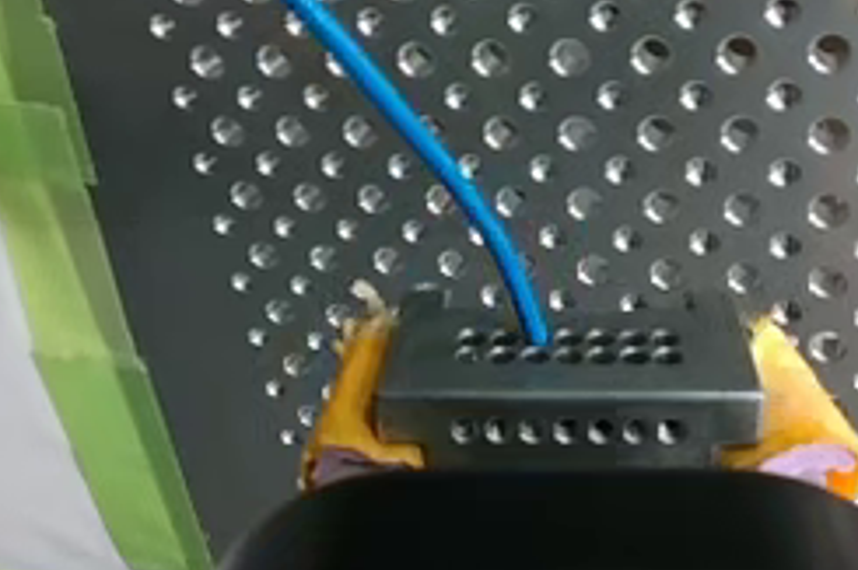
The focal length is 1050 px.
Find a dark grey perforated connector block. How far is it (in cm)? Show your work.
Pixel: (635, 393)
Opposite edges: (383, 378), (758, 383)
Apparent size = √((758 − 383)² + (383 − 378)²) = 375 px
Physical size ≈ 4.1 cm
Distance from the camera = focal length × physical size / apparent size = 1050 × 4.1 / 375 = 11.5 cm
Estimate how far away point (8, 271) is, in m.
0.343
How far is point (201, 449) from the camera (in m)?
0.361
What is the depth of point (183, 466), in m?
0.368
